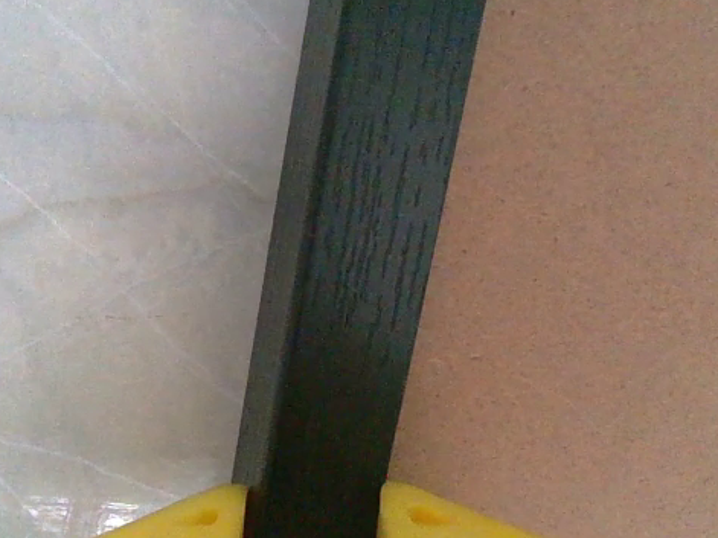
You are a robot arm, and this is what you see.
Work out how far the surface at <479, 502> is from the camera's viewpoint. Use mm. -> approximately 123 millimetres
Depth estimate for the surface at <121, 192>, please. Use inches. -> approximately 3.6 inches
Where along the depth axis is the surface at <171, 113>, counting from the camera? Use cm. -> approximately 9.2 centimetres
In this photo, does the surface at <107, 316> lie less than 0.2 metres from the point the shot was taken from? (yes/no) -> yes
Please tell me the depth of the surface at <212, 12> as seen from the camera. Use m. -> approximately 0.091 metres
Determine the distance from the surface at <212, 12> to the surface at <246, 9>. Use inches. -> approximately 0.2 inches
